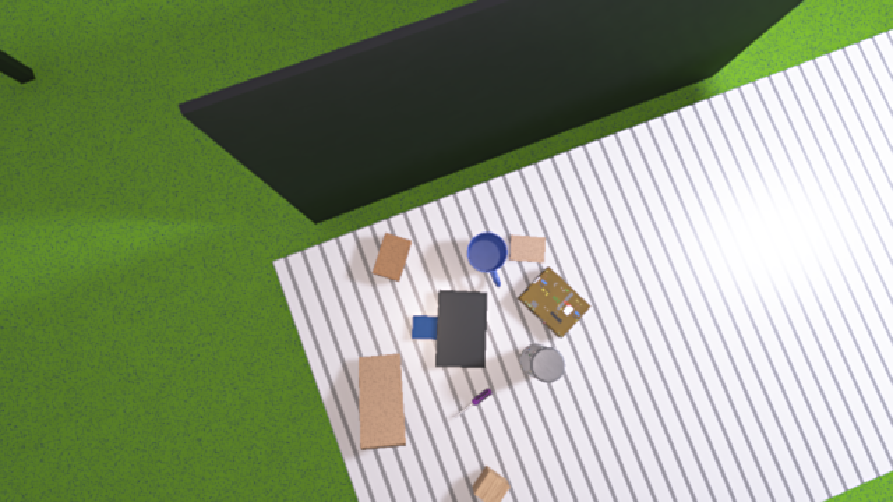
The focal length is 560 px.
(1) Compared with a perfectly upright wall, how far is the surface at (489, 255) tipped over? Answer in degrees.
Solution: 90
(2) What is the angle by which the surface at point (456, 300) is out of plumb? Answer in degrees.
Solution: 81
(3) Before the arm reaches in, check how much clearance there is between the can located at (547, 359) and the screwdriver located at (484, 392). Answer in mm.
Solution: 78
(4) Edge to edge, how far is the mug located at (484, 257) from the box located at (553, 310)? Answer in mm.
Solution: 45
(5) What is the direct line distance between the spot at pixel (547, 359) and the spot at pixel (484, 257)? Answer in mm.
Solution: 255
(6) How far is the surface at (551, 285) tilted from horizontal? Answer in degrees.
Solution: 0
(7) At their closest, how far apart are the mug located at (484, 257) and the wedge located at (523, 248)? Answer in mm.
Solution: 18
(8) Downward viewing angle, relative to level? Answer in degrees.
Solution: 83
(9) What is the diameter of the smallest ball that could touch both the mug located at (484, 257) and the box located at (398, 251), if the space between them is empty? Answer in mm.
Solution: 114
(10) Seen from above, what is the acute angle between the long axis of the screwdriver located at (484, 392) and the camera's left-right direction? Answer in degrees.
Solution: 36
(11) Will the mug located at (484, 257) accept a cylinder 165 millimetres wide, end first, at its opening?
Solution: no
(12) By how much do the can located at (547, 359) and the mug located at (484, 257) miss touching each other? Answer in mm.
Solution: 133
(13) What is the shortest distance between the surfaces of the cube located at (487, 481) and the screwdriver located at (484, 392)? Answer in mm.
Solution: 111
